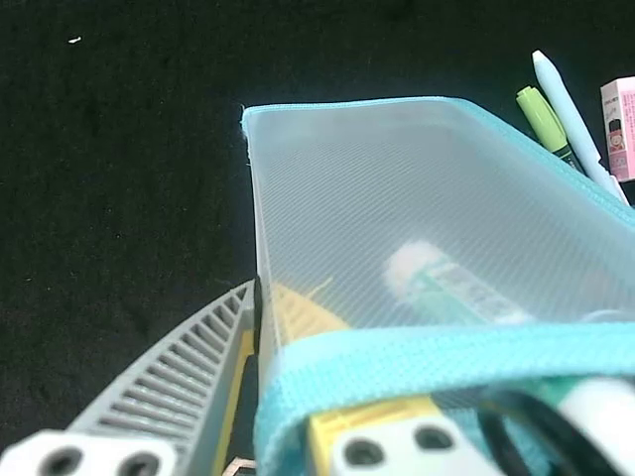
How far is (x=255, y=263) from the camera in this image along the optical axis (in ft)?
0.886

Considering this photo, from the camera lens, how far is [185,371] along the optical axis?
0.099m

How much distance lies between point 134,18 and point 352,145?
0.150 m

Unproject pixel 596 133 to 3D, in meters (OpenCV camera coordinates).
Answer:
(0.176, -0.060, 0.274)

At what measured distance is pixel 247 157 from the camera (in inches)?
10.57

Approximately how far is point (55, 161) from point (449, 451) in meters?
0.274

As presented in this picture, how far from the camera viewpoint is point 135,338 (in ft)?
0.888

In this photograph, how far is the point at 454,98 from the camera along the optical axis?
0.876 ft

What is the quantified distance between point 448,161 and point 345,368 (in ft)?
0.599

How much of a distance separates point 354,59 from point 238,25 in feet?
0.234

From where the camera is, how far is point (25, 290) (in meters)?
0.270

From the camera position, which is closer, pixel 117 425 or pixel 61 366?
pixel 117 425

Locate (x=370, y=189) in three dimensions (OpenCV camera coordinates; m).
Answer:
(0.034, -0.022, 0.242)

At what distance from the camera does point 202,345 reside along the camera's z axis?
0.350 feet

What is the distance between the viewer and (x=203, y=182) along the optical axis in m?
0.269

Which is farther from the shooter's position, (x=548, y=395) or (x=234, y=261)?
(x=234, y=261)

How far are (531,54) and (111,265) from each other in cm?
27.9

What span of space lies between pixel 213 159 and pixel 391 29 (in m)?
0.130

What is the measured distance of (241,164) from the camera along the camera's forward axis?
0.268 m

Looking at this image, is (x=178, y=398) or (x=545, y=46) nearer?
(x=178, y=398)

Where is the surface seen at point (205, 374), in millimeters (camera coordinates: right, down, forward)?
(-22, 32, 100)
